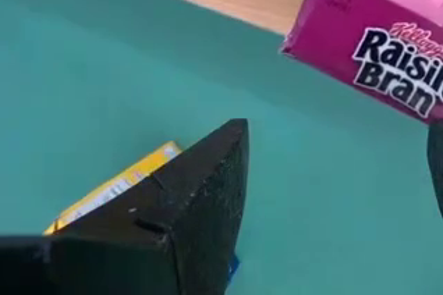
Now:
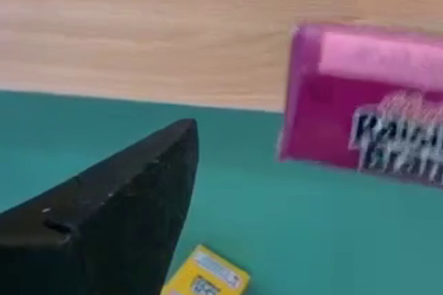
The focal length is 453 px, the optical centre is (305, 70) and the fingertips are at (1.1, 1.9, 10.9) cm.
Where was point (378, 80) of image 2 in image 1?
[398, 4]
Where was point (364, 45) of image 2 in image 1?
out of view
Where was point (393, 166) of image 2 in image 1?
[386, 86]
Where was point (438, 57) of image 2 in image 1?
out of view
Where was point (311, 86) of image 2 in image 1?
out of view
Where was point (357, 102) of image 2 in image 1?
[369, 22]
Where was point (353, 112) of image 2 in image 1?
[365, 27]
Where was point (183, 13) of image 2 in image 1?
out of view
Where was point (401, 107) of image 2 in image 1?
[410, 37]
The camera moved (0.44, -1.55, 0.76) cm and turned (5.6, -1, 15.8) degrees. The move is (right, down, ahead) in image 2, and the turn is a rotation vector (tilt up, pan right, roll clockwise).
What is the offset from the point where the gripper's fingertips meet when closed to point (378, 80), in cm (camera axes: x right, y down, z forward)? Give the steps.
In image 1: (398, 4)
Lens distortion: small
With the camera's turn undone = (398, 4) rotated by (-5.6, 1, -15.8) degrees = (390, 24)
Shift in y = 24 - 80 = -56 px
Pixels from centre = 24 - 70 = -46 px
Depth = (focal length × move down - pixels from centre × move ahead) / shift = (453 × (-1.55) - (-46) × 0.76) / (-56) = (-702.15 - (-34.96)) / (-56) = -667.19 / (-56) = 11.9 cm
Right of the camera = (x - centre x) × depth / focal length = (378 - 305) × 11.9 / 453 = 1.9 cm
Down from the camera = (y - centre y) × depth / focal length = (80 - 70) × 11.9 / 453 = 0.3 cm
Offset = (right, down, depth) - fingertips = (1.9, 0.3, 11.9) - (1.1, 1.9, 10.9) = (0.8, -1.6, 1.0) cm
Between the fingers? maybe
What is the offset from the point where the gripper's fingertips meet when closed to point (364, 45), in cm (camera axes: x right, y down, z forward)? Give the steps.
In image 1: out of view, so can't triangulate
Depth ≈ 12.6 cm
Right of the camera = (x - centre x) × depth / focal length = (364 - 305) × 12.6 / 453 = 1.6 cm
Down from the camera = (y - centre y) × depth / focal length = (45 - 70) × 12.6 / 453 = -0.7 cm
Offset = (right, down, depth) - fingertips = (1.6, -0.7, 12.6) - (1.1, 1.9, 10.9) = (0.5, -2.6, 1.7) cm
Between the fingers? no
